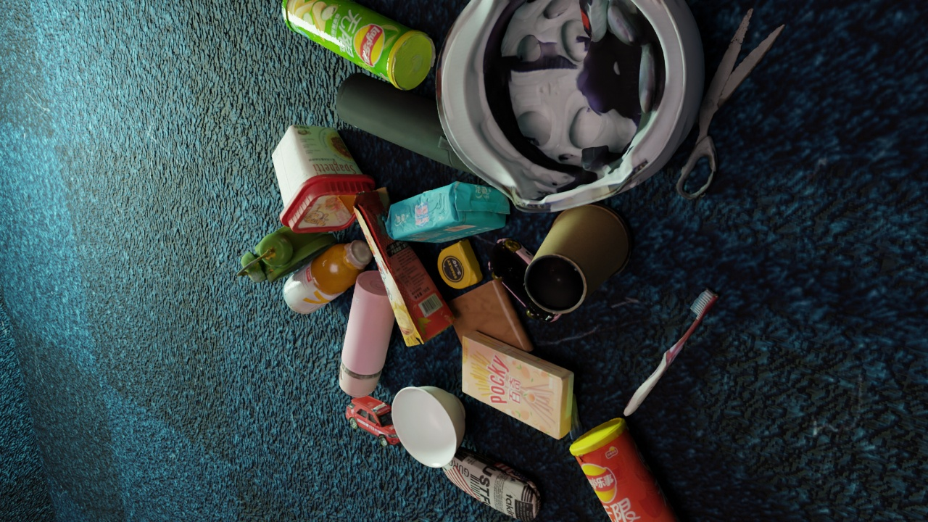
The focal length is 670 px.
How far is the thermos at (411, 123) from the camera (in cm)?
79.6
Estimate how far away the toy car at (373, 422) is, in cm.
102.7
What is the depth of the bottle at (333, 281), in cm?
100.1
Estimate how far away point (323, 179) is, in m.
0.873
